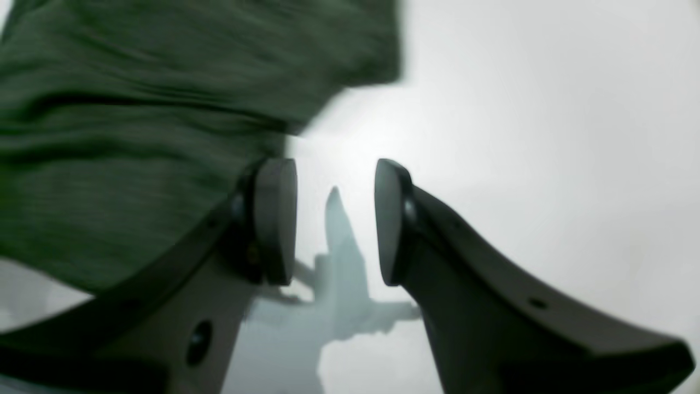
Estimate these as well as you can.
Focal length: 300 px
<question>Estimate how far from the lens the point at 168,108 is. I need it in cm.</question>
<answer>The camera is 16.7 cm from the point at 168,108.</answer>
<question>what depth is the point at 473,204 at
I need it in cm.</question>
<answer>It's roughly 18.6 cm from the lens.</answer>
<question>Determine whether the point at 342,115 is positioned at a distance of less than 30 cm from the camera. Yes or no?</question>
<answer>yes</answer>
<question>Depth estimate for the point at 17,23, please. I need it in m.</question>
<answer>Somewhere near 0.157 m.</answer>
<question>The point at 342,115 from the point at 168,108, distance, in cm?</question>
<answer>approx 9.8 cm</answer>
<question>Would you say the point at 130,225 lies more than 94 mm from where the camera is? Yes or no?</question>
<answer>yes</answer>
